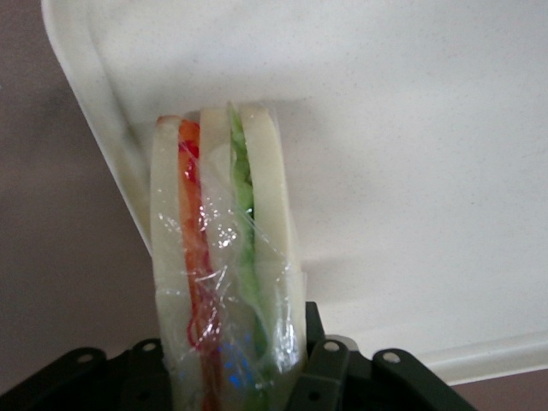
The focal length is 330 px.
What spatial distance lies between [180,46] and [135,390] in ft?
0.405

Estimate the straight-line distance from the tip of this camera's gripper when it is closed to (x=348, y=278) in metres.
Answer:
0.060

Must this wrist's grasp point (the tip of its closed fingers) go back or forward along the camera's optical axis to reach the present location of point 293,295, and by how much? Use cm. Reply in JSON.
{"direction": "back", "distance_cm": 5.6}

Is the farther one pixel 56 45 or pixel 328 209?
pixel 328 209

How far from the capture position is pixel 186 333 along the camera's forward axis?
103mm

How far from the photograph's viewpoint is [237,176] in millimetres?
116

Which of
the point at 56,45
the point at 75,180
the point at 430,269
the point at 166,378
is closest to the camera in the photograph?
the point at 166,378

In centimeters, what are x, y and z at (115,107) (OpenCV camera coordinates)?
(-6.9, -4.4, 14.1)

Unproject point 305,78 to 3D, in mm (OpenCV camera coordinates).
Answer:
(12, -56, 142)

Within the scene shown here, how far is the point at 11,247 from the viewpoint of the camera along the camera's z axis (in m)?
0.173

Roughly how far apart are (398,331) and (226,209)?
154 millimetres

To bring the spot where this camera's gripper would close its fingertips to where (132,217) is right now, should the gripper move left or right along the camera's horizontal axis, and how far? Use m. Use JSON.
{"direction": "left", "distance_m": 0.056}

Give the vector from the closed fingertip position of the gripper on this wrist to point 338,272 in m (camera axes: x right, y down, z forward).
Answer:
(0.047, -0.017, 0.022)

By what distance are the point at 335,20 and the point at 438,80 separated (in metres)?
0.053

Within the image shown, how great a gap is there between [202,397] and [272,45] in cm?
13.2

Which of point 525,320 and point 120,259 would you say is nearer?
point 120,259

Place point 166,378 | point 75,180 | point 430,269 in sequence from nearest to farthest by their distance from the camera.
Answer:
point 166,378 < point 75,180 < point 430,269

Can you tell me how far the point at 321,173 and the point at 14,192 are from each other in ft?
0.490

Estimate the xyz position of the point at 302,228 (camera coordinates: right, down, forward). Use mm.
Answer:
(14, 9, 173)

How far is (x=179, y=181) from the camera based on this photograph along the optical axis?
0.114 m

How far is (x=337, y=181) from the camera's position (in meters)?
0.163

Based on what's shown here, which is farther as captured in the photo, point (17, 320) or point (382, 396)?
point (17, 320)

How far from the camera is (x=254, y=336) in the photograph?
103 millimetres

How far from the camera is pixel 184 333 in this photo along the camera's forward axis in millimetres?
103

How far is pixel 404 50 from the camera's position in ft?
0.456

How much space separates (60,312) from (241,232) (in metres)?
0.150

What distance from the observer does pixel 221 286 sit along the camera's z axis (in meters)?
0.106
